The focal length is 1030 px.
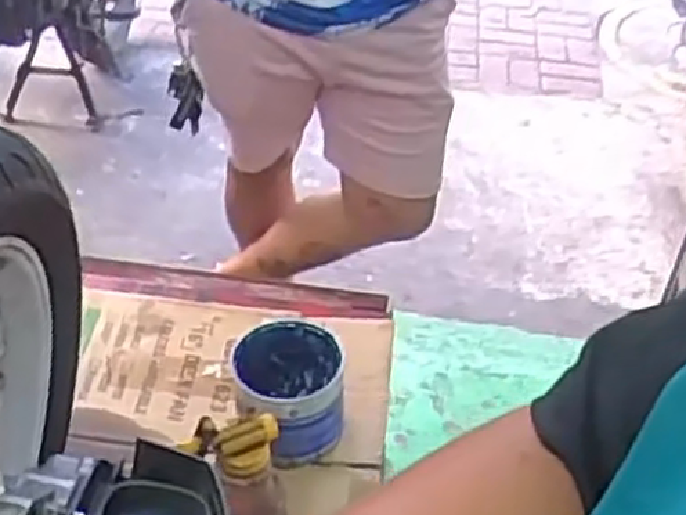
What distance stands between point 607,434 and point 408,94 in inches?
44.17

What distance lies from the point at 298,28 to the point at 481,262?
117.8 cm

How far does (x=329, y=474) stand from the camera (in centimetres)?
95.4

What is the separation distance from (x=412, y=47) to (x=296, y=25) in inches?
7.10

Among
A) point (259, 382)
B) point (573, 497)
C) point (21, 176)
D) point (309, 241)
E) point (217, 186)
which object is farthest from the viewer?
point (217, 186)

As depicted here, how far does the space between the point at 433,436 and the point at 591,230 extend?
0.937m

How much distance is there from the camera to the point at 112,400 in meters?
1.010

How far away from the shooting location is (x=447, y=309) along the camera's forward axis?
2.283 meters

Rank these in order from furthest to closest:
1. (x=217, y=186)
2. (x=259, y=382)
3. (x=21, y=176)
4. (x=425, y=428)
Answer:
(x=217, y=186) → (x=425, y=428) → (x=259, y=382) → (x=21, y=176)

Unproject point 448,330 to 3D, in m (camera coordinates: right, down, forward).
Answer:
(0.223, 0.153, 2.187)

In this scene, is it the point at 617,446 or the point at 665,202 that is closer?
the point at 617,446

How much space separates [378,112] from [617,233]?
1318mm

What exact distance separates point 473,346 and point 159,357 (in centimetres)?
115.9

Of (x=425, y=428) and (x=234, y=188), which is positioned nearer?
(x=234, y=188)

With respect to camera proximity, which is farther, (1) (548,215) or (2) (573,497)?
(1) (548,215)

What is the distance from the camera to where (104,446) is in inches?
37.72

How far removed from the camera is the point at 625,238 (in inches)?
103.65

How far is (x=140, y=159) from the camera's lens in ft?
8.687

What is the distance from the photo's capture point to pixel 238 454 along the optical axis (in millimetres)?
816

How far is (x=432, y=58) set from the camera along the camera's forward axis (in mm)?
1483

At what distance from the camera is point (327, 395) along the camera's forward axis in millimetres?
915

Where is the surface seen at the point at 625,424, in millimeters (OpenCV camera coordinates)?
(112, 66, 413)

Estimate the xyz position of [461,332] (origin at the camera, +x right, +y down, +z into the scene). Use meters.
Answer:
(0.246, 0.157, 2.167)
